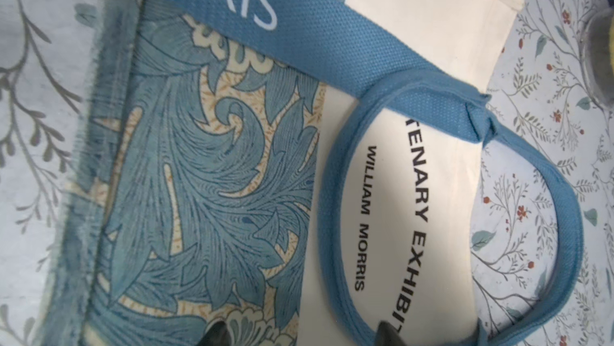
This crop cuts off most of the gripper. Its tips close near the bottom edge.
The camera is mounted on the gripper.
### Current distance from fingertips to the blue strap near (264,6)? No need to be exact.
~15 centimetres

